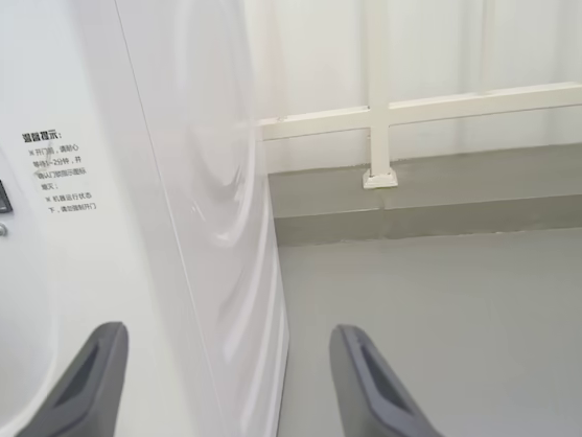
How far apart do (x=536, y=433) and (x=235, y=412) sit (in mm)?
415

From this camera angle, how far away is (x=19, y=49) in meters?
0.242

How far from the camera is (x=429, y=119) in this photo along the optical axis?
3.916ft

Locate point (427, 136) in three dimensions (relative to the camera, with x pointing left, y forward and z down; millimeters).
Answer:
(-316, 1306, -187)

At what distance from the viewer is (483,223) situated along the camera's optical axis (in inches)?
44.44

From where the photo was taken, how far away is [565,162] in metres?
1.226

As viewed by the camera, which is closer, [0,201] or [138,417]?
[0,201]

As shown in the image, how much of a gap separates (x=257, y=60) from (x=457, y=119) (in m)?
0.479

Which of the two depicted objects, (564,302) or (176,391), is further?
(564,302)

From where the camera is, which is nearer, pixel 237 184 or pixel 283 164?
pixel 237 184

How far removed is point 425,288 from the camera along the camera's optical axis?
38.97 inches

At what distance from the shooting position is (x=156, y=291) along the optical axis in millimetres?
301

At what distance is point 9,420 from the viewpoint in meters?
0.386

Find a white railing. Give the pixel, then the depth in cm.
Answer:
(539, 90), 115.6 cm

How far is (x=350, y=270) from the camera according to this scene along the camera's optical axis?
108.6cm

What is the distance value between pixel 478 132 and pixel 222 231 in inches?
38.67

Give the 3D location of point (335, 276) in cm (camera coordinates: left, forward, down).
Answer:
(-9.1, 107.1, 12.1)

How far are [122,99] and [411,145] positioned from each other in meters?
1.111
